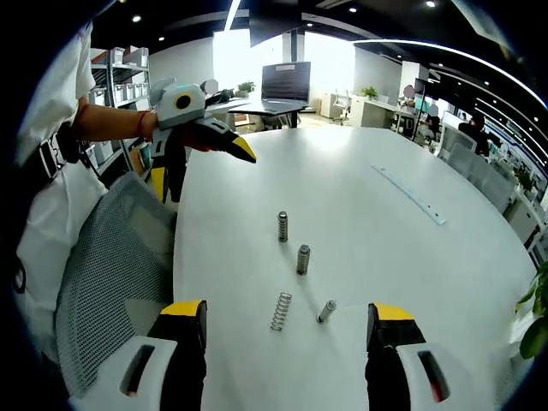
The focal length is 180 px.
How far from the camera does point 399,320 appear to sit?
0.326 ft

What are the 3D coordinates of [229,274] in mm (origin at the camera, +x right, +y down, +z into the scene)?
(-80, 84, 260)

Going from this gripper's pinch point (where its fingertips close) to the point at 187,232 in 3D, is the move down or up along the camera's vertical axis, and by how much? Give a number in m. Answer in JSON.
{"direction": "up", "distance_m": 0.036}

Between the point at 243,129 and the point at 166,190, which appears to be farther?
the point at 243,129

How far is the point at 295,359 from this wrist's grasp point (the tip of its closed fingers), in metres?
0.117

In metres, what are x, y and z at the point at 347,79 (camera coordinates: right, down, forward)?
(1.691, -3.658, 3.482)

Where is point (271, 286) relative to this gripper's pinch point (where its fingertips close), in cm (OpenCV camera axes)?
(-1.9, 3.4, 12.1)

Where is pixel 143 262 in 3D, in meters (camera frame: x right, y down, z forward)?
(-0.238, 0.074, 0.238)

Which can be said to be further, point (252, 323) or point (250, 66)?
point (250, 66)

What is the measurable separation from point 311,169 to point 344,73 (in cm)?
488.4

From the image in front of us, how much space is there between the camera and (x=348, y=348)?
176 mm

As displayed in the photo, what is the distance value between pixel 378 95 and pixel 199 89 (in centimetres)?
490.7

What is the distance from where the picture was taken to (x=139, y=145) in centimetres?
170.6

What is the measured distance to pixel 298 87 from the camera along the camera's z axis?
745 mm

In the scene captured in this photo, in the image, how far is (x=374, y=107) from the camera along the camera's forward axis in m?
2.901

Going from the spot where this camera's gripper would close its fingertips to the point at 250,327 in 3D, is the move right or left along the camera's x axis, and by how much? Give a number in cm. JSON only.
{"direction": "left", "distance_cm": 4.5}

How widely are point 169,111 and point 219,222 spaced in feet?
0.735

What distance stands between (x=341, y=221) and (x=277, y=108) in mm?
672

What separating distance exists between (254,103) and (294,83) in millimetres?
272

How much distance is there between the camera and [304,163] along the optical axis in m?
0.517

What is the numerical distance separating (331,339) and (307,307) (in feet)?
0.183

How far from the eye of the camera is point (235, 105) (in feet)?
5.778

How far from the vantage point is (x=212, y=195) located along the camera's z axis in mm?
407

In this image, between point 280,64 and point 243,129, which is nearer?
point 280,64

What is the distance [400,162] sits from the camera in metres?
0.564

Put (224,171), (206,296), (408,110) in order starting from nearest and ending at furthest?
(206,296) → (224,171) → (408,110)

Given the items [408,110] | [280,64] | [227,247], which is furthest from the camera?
[408,110]
